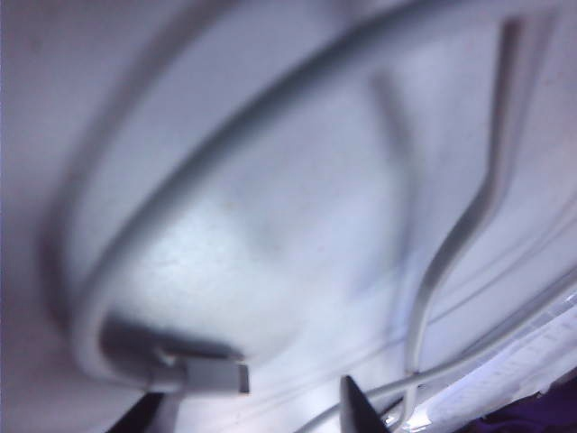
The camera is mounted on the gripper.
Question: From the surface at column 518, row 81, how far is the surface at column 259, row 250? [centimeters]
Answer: 5.7 centimeters

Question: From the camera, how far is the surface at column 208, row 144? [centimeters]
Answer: 5.9 centimeters

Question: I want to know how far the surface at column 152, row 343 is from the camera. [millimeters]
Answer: 87 millimeters

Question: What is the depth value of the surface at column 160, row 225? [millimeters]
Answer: 65 millimeters

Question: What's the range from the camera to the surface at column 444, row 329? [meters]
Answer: 0.164 meters

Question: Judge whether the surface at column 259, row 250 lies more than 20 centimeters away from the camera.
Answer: no

